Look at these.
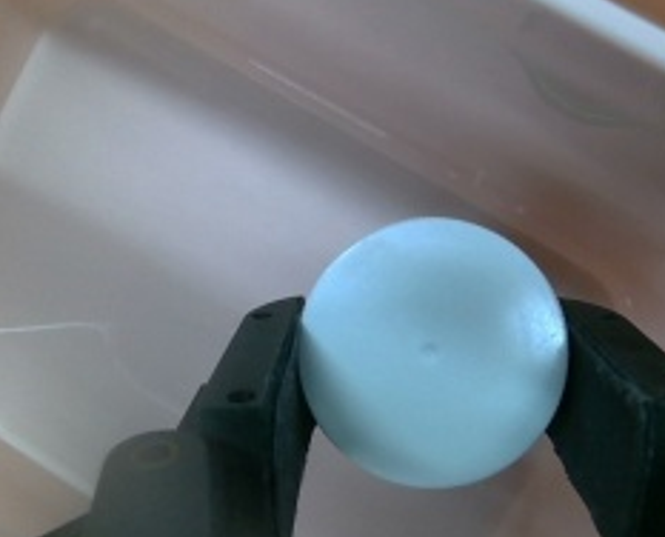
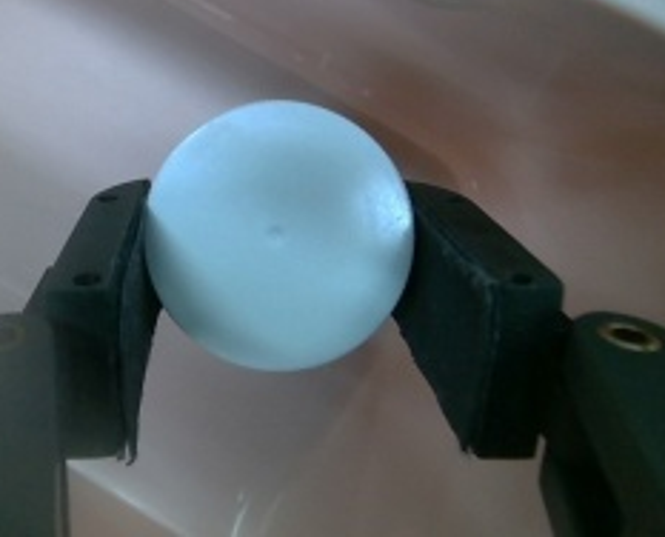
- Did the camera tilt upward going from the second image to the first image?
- yes
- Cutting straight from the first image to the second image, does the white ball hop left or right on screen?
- left
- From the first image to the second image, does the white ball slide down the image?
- no
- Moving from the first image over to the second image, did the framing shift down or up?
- down
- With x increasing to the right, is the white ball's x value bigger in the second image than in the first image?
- no
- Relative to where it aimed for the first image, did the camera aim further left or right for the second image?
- right
